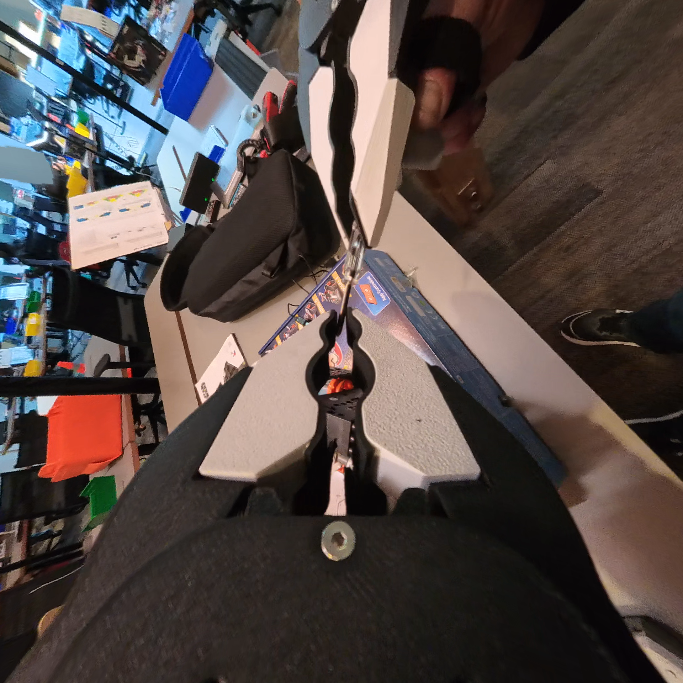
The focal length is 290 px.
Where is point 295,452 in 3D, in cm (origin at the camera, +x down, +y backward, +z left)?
(2.6, -6.8, 1.1)

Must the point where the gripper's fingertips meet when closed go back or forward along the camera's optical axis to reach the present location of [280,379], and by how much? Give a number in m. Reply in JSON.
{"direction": "back", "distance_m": 0.062}

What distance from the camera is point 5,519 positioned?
2503 mm

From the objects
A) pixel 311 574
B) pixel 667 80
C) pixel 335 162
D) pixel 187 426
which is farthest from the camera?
pixel 667 80

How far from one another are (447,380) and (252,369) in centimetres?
6.3

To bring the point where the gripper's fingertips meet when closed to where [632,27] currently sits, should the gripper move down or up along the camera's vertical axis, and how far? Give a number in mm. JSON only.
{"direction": "up", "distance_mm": 1105}

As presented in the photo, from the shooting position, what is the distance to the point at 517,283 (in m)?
1.149

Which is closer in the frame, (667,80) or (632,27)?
(667,80)

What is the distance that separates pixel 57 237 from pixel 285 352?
6.615 m

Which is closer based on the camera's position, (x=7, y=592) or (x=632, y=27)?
(x=632, y=27)

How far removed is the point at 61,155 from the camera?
126.04 inches

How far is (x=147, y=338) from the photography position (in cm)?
190.0

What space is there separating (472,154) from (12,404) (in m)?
6.868

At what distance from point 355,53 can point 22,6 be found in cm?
685.2

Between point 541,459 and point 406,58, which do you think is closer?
point 406,58

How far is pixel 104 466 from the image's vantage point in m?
1.678

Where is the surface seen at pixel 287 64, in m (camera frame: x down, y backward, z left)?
(-2.167, -2.245, 0.425)

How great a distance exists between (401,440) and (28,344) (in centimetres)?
600.8

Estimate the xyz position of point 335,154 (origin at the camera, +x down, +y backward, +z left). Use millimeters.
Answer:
(-95, -146, 3)

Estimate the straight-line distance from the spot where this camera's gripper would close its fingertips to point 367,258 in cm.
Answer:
22.8

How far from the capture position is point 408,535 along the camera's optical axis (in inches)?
1.96

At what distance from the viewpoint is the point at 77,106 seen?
411.3cm

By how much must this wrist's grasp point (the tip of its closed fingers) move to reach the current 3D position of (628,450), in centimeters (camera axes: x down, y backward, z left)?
(10.6, -8.5, -23.7)

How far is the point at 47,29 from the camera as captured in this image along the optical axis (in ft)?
12.789

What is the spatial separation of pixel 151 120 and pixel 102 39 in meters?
1.108

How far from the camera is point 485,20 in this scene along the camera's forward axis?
0.463 feet

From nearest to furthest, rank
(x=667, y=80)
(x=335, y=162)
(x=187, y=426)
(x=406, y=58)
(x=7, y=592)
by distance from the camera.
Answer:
(x=187, y=426) < (x=406, y=58) < (x=335, y=162) < (x=667, y=80) < (x=7, y=592)
